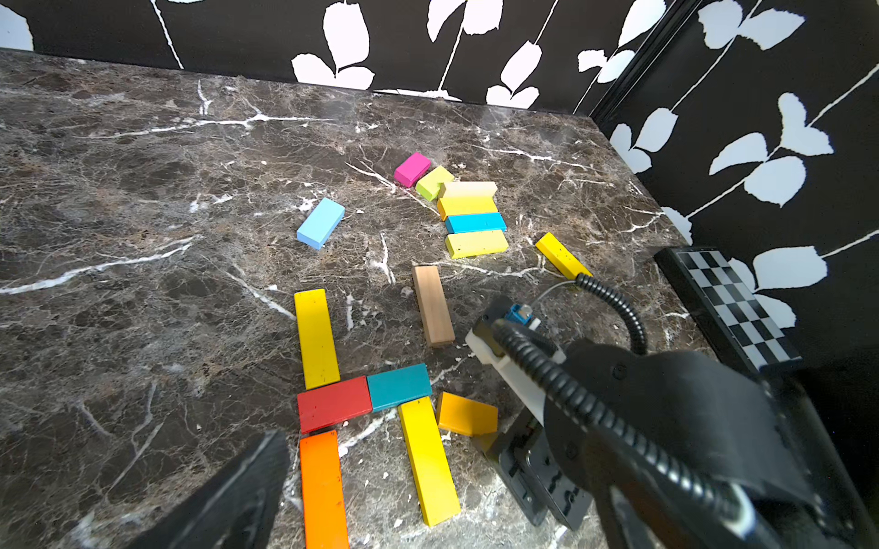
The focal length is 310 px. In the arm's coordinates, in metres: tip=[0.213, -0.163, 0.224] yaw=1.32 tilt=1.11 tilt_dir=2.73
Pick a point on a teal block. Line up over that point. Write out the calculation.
Teal block: at (399, 385)
Going straight down, the gripper lands at: (354, 478)
Offset right in the image ≈ 0.030 m
Offset up in the image ≈ 0.071 m
Image right, in the arm's axes = (cos(yaw), sin(yaw)) = (cos(1.32), sin(1.32)) = (0.248, 0.969)
Image up, in the arm's axes = (-sin(yaw), cos(yaw)) = (-0.969, 0.248)
Move = offset right × image right + offset up × image up = 0.030 × (0.248, 0.969) + 0.071 × (-0.969, 0.248) = (-0.061, 0.047) m
New position = tip + move = (0.213, -0.163) + (-0.061, 0.047) = (0.152, -0.116) m
Distance to move = √((-0.061)² + 0.047²) = 0.077 m
Lined up before the move (within 0.02 m)? 0.077 ≥ 0.02, so no
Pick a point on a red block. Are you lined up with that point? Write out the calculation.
Red block: at (333, 403)
Going straight down, the gripper lands at: (354, 478)
Offset right in the image ≈ -0.028 m
Offset up in the image ≈ 0.051 m
Image right, in the arm's axes = (cos(yaw), sin(yaw)) = (cos(1.32), sin(1.32)) = (0.248, 0.969)
Image up, in the arm's axes = (-sin(yaw), cos(yaw)) = (-0.969, 0.248)
Move = offset right × image right + offset up × image up = -0.028 × (0.248, 0.969) + 0.051 × (-0.969, 0.248) = (-0.056, -0.014) m
New position = tip + move = (0.213, -0.163) + (-0.056, -0.014) = (0.157, -0.177) m
Distance to move = √((-0.056)² + (-0.014)²) = 0.058 m
Lined up (within 0.02 m)? 0.058 ≥ 0.02, so no
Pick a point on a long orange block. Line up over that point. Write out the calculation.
Long orange block: at (323, 490)
Going straight down, the gripper lands at: (354, 478)
Offset right in the image ≈ -0.025 m
Offset up in the image ≈ -0.008 m
Image right, in the arm's axes = (cos(yaw), sin(yaw)) = (cos(1.32), sin(1.32)) = (0.248, 0.969)
Image up, in the arm's axes = (-sin(yaw), cos(yaw)) = (-0.969, 0.248)
Move = offset right × image right + offset up × image up = -0.025 × (0.248, 0.969) + (-0.008) × (-0.969, 0.248) = (0.002, -0.026) m
New position = tip + move = (0.213, -0.163) + (0.002, -0.026) = (0.215, -0.189) m
Distance to move = √(0.002² + (-0.026)²) = 0.026 m
Lined up before the move (within 0.02 m)? 0.026 ≥ 0.02, so no
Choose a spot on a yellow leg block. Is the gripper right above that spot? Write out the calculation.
Yellow leg block: at (429, 460)
Going straight down, the gripper lands at: (354, 478)
Offset right in the image ≈ 0.061 m
Offset up in the image ≈ 0.012 m
Image right, in the arm's axes = (cos(yaw), sin(yaw)) = (cos(1.32), sin(1.32)) = (0.248, 0.969)
Image up, in the arm's axes = (-sin(yaw), cos(yaw)) = (-0.969, 0.248)
Move = offset right × image right + offset up × image up = 0.061 × (0.248, 0.969) + 0.012 × (-0.969, 0.248) = (0.003, 0.062) m
New position = tip + move = (0.213, -0.163) + (0.003, 0.062) = (0.216, -0.101) m
Distance to move = √(0.003² + 0.062²) = 0.062 m
Lined up (within 0.02 m)? 0.062 ≥ 0.02, so no
